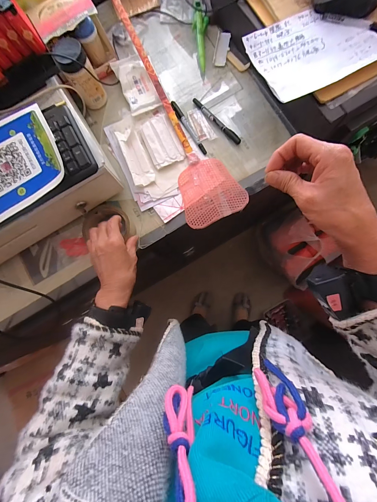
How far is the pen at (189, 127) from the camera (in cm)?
49.4
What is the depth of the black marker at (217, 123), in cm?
49.2
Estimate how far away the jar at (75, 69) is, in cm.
46.2
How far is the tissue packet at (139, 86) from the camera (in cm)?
50.5
